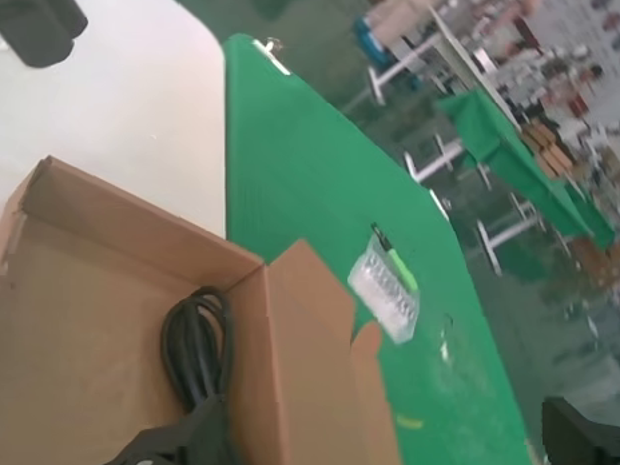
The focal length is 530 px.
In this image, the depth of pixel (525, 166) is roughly 2.781 m.
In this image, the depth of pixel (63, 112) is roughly 0.435 m.
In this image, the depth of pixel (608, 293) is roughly 5.295 m.
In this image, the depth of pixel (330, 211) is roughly 0.696 m.
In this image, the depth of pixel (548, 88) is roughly 4.990 m.
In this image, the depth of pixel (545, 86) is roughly 4.926 m.
